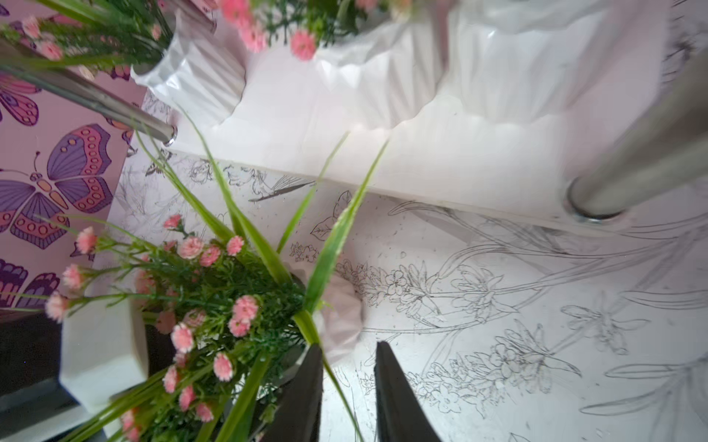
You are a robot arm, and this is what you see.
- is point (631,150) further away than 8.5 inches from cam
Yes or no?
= No.
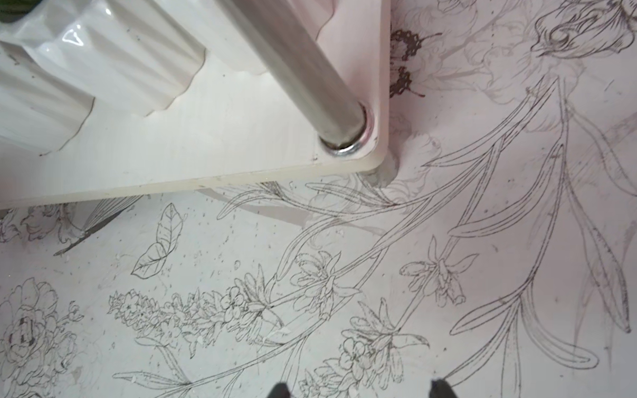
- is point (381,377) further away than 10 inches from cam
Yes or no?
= No.
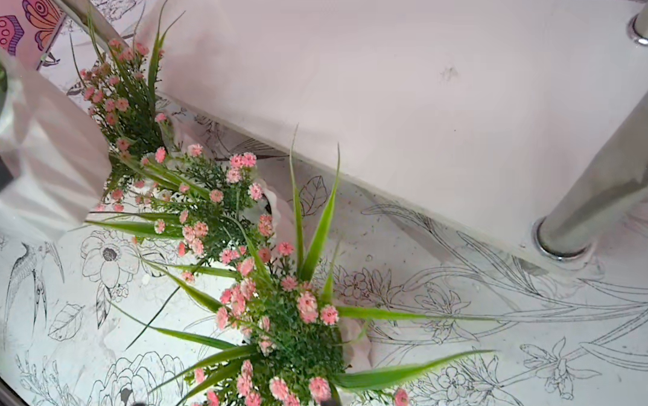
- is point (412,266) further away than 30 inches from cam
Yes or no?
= No.
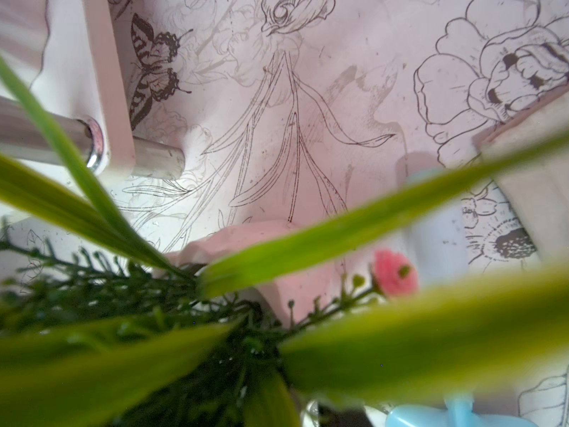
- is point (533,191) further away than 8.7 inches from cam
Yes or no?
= No.
